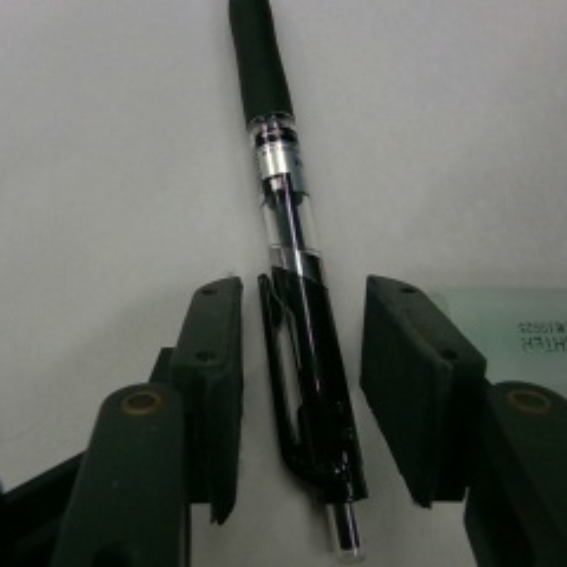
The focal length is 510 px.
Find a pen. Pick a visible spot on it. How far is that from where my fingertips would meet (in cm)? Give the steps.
Where the fingertips would meet: pixel (305, 317), depth ≈ 11.4 cm
Pen: pixel (320, 445), depth ≈ 10.3 cm
Ahead = object depth - fingertip depth = 10.3 - 11.4 = -1.1 cm
Right of the fingertips ≈ 0.2 cm
Down from the fingertips ≈ 2.5 cm
Distance = sqrt(ahead^2 + right^2 + down^2) = sqrt((-1.1)^2 + 0.2^2 + 2.5^2) = 2.7 cm
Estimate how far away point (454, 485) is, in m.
0.074
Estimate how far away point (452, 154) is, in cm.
13.7
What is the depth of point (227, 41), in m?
0.140
